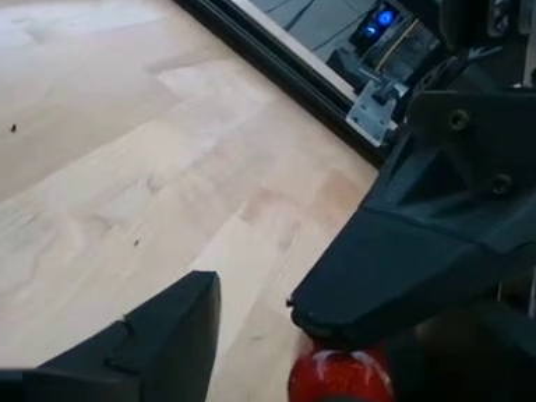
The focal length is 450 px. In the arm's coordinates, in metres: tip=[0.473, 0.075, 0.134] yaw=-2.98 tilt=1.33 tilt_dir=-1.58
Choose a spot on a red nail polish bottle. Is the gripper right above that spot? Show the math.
Red nail polish bottle: pixel (341, 380)
Going straight down, the gripper lands at: (313, 278)
Offset right in the picture ≈ -0.008 m, after correcting for the viewing angle (in raw pixels, the point is right of the landing spot)
Offset up in the picture ≈ -0.036 m
Picture right, in the arm's axes = (cos(yaw), sin(yaw)) = (cos(-2.98), sin(-2.98)) = (-0.987, -0.161)
Picture up, in the arm's axes = (-sin(yaw), cos(yaw)) = (0.161, -0.987)
Move = offset right * picture right + offset up * picture up = -0.008 * (-0.987, -0.161) + (-0.036) * (0.161, -0.987) = (0.002, 0.037) m
Goal = tip + move = (0.473, 0.075) + (0.002, 0.037) = (0.475, 0.112) m
Distance to move = sqrt(0.002^2 + 0.037^2) = 0.037 m
Lined up (within 0.02 m)? 0.037 >= 0.02, so no
